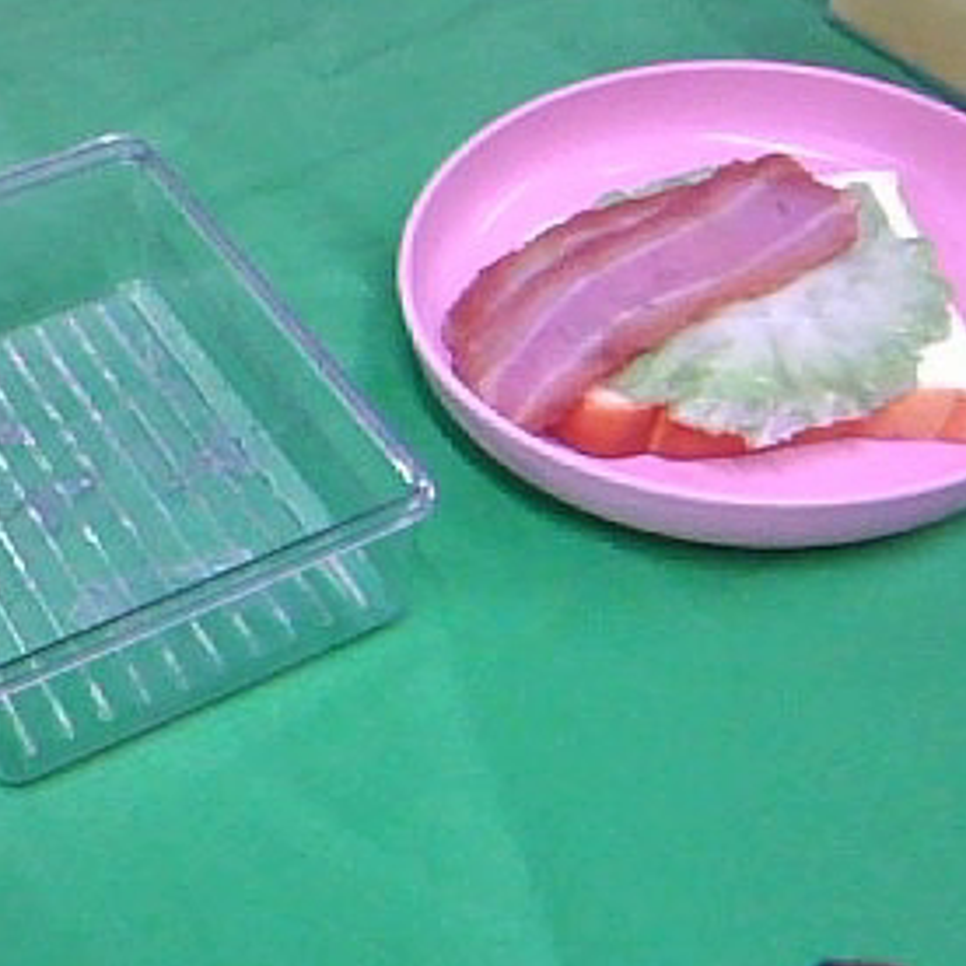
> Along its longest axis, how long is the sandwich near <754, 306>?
14.8 cm
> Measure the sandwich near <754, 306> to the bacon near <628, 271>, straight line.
3.8 cm
